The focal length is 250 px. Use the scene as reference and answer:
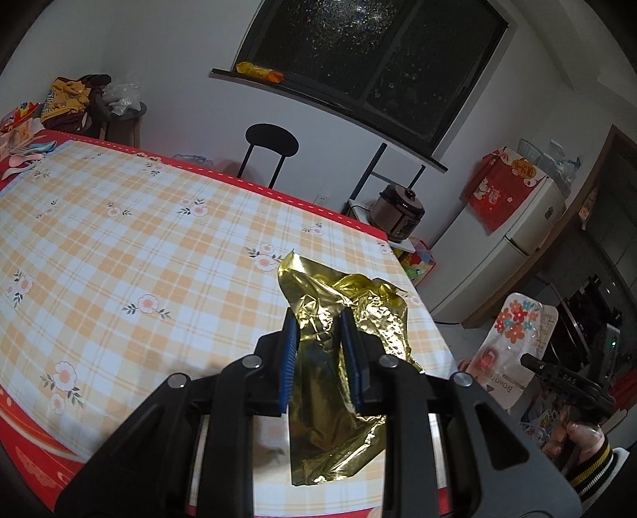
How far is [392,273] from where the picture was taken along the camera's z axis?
0.549 metres

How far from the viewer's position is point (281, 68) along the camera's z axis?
103.5 centimetres

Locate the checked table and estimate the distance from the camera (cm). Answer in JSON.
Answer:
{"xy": [120, 255], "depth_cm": 28.6}

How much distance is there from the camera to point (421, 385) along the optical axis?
0.066 metres

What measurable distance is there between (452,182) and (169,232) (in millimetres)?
1811

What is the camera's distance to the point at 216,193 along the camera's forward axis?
0.498 meters

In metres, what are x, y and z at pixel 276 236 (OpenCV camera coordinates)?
(-0.083, -0.037, 0.481)

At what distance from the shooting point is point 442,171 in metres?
1.493

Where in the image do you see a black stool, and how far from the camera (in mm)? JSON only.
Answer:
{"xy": [272, 148], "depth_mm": 994}

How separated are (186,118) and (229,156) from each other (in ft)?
1.146

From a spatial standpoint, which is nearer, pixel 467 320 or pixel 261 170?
pixel 261 170

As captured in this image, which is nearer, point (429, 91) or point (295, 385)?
point (295, 385)

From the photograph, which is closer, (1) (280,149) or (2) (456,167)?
(1) (280,149)

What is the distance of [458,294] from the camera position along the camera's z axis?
149.0cm

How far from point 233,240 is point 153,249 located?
0.146 m

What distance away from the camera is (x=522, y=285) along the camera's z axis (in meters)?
1.534

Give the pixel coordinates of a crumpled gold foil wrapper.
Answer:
(358, 315)

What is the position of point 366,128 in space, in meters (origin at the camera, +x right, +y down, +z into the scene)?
(0.275, -0.727, 1.259)

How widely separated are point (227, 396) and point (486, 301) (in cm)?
214.8

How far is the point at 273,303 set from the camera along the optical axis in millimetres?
364
